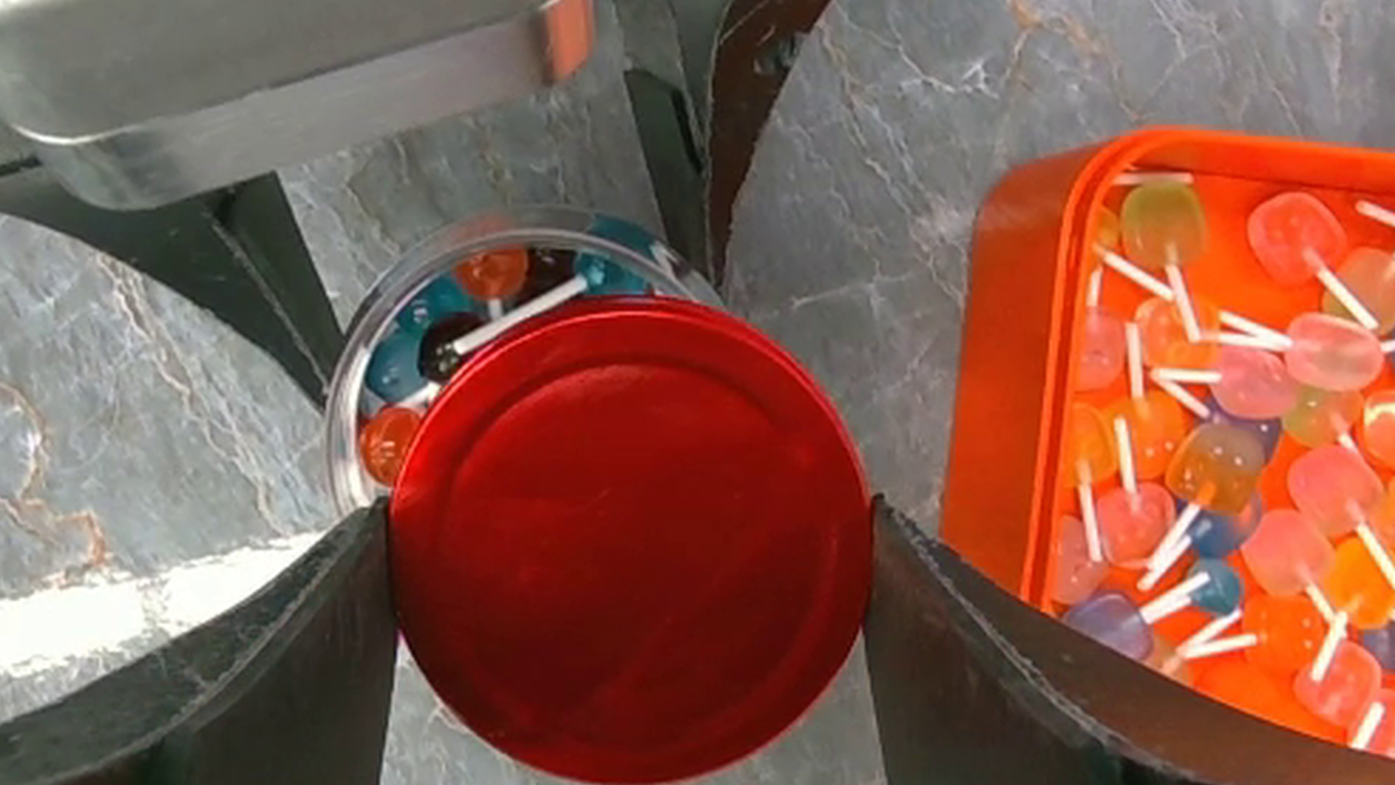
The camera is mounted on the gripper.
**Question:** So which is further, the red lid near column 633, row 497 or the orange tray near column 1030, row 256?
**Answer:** The orange tray.

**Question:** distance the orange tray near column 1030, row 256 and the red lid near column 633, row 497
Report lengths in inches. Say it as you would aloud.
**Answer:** Six inches.

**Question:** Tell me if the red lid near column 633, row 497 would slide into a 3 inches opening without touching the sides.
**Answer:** Yes.

